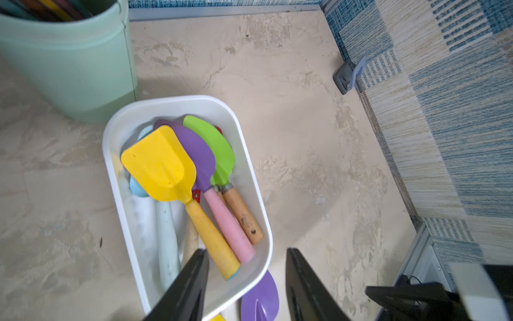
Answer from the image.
> In the wrist view, how should the gripper be shifted to sit in line with the box near [171, 100]?
A) right: 3.7 inches, then down: 1.7 inches
B) left: 3.7 inches, then up: 1.7 inches
C) left: 3.7 inches, then down: 1.7 inches
D) right: 3.7 inches, then up: 1.7 inches
B) left: 3.7 inches, then up: 1.7 inches
> With 3 inches more along my pointing direction, would I still be short of the box near [171, 100]?
A) No
B) Yes
B) Yes
